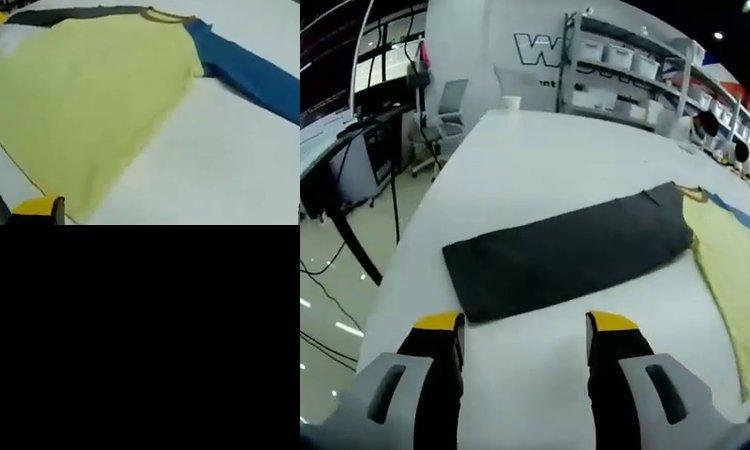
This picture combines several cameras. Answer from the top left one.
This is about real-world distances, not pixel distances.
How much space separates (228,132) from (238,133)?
12 mm

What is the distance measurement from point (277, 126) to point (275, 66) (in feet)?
0.478

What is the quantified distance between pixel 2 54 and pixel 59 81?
8.73 inches

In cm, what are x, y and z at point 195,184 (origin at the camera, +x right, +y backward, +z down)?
(4.0, -18.5, 6.6)

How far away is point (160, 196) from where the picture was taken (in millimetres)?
178

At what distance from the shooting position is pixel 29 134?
22.5cm

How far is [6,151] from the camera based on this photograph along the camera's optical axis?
0.208 metres

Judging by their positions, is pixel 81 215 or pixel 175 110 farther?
pixel 175 110

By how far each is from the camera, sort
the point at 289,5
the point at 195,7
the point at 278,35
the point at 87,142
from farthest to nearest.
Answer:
the point at 289,5 > the point at 195,7 > the point at 278,35 > the point at 87,142

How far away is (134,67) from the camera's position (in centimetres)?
31.1

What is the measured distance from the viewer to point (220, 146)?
0.214 meters

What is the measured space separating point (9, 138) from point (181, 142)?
20.6cm

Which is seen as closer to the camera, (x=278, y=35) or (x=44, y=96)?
(x=44, y=96)

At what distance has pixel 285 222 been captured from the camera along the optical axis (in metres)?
0.148

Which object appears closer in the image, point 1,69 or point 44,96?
point 44,96

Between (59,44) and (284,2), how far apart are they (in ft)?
2.959

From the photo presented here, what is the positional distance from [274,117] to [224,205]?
141 mm

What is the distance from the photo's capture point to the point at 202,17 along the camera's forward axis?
0.471m

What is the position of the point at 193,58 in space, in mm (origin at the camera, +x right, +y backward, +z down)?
(68, -323, -85)

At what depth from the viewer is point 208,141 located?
8.64 inches

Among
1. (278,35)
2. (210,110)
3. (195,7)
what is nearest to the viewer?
(210,110)

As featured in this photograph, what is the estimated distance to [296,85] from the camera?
0.930ft

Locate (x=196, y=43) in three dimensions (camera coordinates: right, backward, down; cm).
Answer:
(8.1, -36.2, -12.4)
